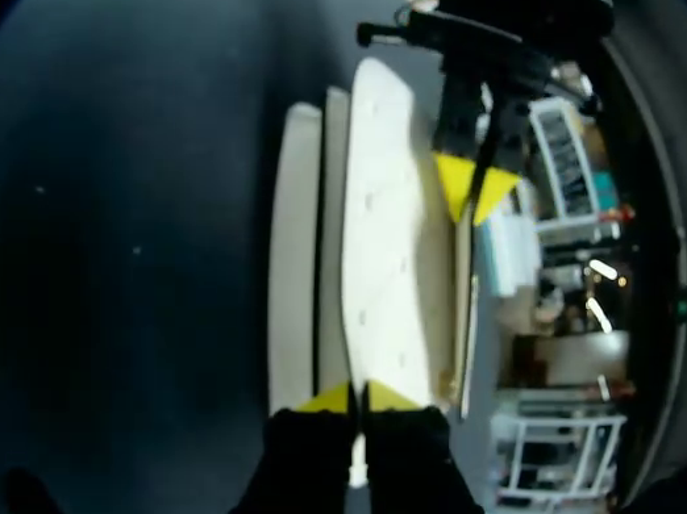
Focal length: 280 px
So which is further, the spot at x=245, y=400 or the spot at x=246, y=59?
spot at x=246, y=59
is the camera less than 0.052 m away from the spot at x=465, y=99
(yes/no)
No.
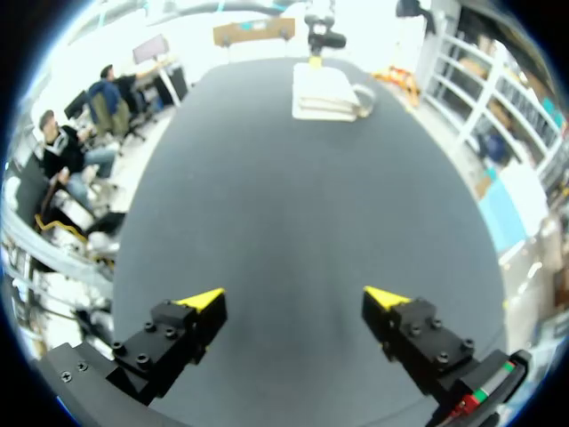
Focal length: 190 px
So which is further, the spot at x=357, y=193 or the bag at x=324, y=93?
bag at x=324, y=93
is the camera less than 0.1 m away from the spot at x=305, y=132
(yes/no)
No.
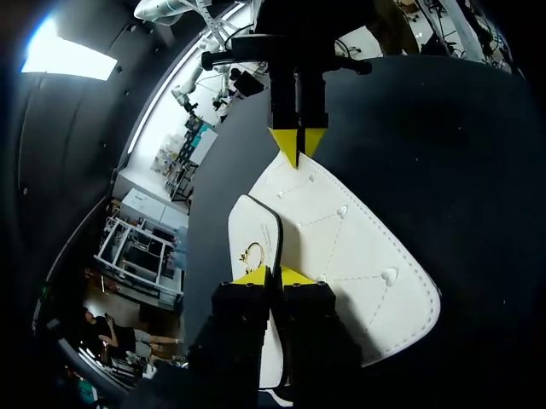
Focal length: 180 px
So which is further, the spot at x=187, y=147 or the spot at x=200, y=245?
spot at x=187, y=147
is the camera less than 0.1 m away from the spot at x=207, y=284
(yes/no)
No.
